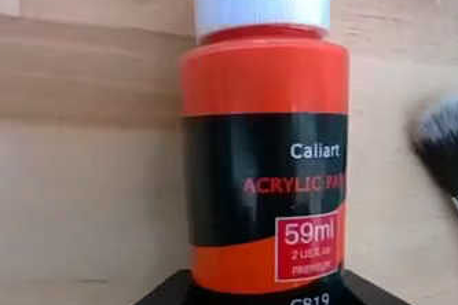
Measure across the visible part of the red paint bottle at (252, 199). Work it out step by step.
True size ≈ 3.0 cm
Opposite edges: (187, 199), (344, 199)
Apparent size = 344 - 187 = 157 px
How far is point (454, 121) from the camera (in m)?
0.118
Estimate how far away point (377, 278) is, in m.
0.121
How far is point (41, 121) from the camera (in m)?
0.093
